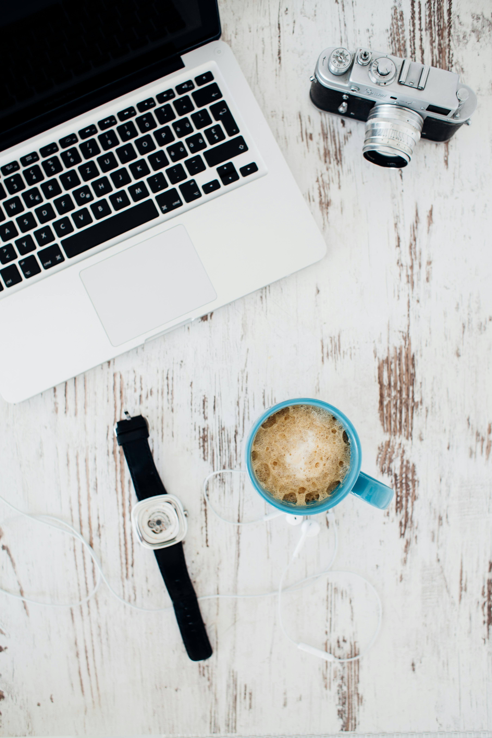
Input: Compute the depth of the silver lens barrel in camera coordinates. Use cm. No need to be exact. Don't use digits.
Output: Fifty-one centimetres.
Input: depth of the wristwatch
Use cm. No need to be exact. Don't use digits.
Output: Fifty-five centimetres.
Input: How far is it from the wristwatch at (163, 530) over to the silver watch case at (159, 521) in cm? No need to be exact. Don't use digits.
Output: One centimetre.
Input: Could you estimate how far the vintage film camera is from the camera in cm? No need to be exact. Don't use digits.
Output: Fifty-one centimetres.
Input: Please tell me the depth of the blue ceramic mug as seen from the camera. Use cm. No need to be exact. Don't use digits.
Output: Forty-nine centimetres.
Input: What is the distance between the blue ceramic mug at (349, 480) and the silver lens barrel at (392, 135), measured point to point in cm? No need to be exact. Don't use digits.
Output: Twenty-eight centimetres.
